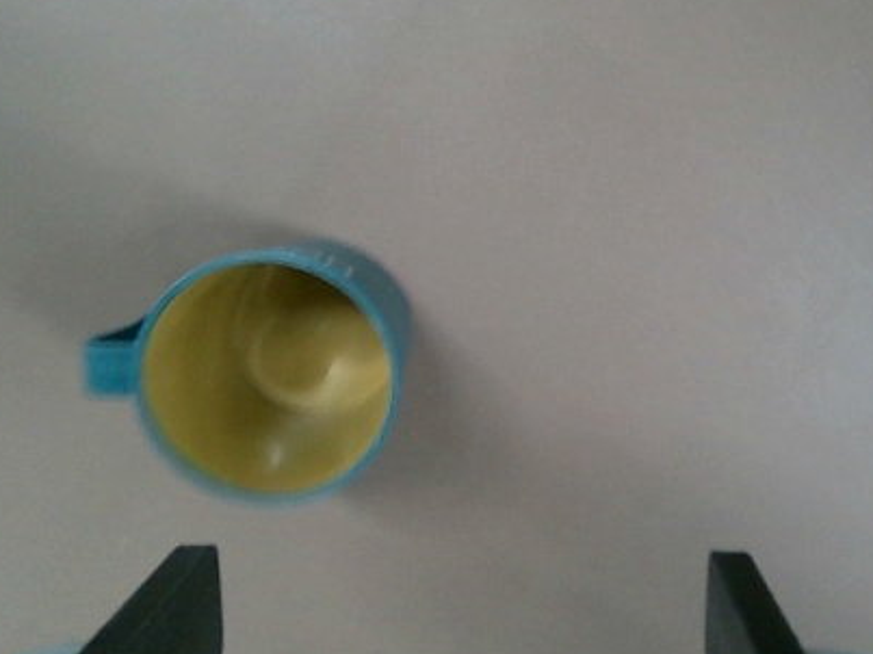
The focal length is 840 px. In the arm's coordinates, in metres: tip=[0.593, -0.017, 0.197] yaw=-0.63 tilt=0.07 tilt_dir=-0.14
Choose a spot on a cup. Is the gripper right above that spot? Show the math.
Cup: at (258, 369)
Spot straight below the gripper: (470, 366)
Gap right in the image ~ -0.089 m
Gap up in the image ~ 0.002 m
Image right, in the arm's axes = (cos(yaw), sin(yaw)) = (cos(-0.63), sin(-0.63)) = (0.808, -0.589)
Image up, in the arm's axes = (-sin(yaw), cos(yaw)) = (0.589, 0.808)
Move = gap right * image right + gap up * image up = -0.089 * (0.808, -0.589) + 0.002 * (0.589, 0.808) = (-0.071, 0.054) m
Goal = tip + move = (0.593, -0.017) + (-0.071, 0.054) = (0.522, 0.037) m
Distance to move = sqrt((-0.071)**2 + 0.054**2) = 0.089 m
Lined up (within 0.02 m)? 0.089 >= 0.02, so no
